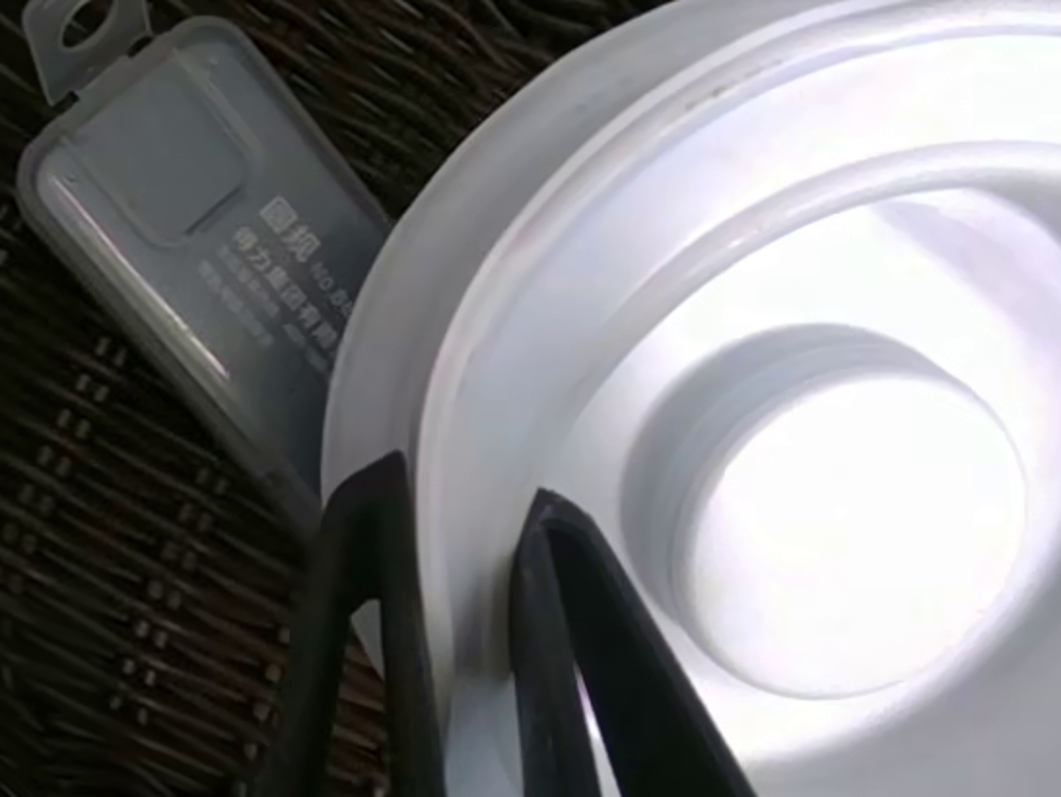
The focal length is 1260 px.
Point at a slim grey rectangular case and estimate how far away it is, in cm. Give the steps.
Pixel: (214, 212)
Edges: (116, 313), (321, 134)
Apparent span = √((321 - 116)² + (313 - 134)²) = 272 px
Real span ≈ 3.6 cm
Distance = focal length × real span / apparent span = 1260 × 3.6 / 272 = 16.7 cm
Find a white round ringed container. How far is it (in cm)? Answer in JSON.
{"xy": [955, 465], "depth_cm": 16.2}
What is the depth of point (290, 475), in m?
0.164
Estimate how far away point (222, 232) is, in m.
0.159
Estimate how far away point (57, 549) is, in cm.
17.7
